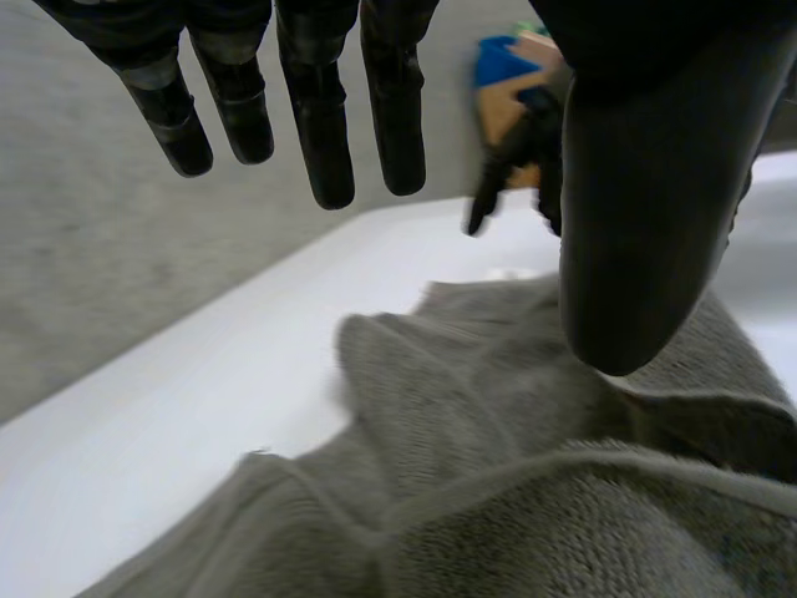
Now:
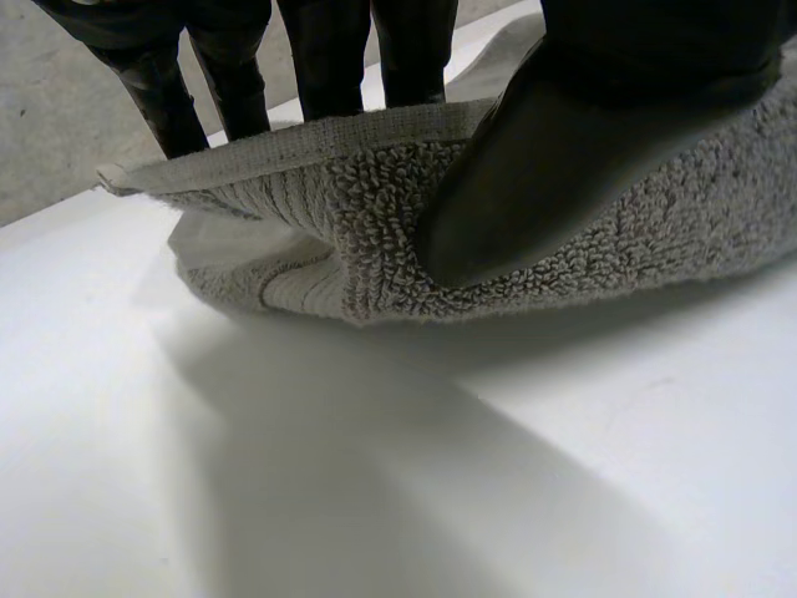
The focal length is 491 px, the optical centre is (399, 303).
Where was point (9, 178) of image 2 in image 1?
out of view
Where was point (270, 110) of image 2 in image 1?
[87, 378]
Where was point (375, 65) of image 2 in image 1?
[213, 303]
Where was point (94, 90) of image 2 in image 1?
out of view
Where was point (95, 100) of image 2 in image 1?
out of view
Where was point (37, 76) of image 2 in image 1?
out of view
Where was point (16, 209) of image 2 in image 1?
out of view
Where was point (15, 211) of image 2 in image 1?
out of view
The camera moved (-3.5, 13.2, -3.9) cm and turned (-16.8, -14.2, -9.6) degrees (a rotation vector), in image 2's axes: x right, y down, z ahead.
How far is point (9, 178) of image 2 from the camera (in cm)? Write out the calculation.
In image 1: out of view, so can't triangulate
Depth ≈ 55.8 cm
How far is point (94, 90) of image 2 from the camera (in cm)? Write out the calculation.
In image 1: out of view, so can't triangulate
Depth ≈ 57.7 cm
